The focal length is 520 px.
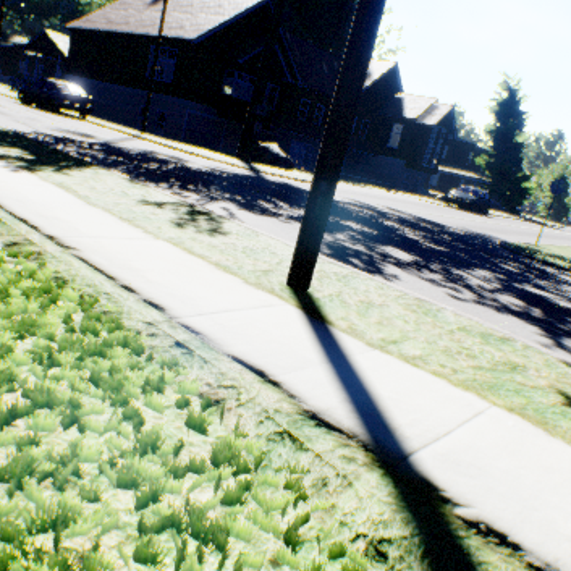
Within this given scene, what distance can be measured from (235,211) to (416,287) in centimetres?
380

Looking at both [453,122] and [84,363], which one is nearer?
[84,363]

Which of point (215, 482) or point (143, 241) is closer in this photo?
point (215, 482)

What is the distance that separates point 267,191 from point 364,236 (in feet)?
15.5

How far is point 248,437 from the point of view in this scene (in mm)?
2324

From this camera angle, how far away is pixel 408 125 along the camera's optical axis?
4349 cm

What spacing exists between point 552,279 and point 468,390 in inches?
343

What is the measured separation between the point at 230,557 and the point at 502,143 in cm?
6259

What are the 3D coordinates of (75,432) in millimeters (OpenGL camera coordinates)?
(-851, -591, -2107)

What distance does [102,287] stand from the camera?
3475mm

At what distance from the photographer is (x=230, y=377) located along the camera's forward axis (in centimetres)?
268

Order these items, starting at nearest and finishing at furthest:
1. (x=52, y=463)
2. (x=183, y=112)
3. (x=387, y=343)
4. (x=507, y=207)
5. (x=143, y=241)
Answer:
(x=52, y=463)
(x=387, y=343)
(x=143, y=241)
(x=183, y=112)
(x=507, y=207)

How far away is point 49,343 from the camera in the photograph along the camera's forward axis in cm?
266

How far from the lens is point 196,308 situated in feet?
11.7

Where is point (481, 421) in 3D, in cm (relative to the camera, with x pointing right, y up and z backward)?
(109, -75, -293)

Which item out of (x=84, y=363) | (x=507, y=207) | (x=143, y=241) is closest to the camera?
(x=84, y=363)

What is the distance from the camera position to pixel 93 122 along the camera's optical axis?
26.1m

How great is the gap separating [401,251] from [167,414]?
24.4 feet

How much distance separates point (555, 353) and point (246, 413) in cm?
381

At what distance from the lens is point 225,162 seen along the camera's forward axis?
2051cm

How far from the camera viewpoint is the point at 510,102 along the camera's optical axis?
5547 centimetres

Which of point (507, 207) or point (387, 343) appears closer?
point (387, 343)

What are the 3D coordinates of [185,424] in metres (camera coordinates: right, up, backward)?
(-0.45, -0.62, -2.34)
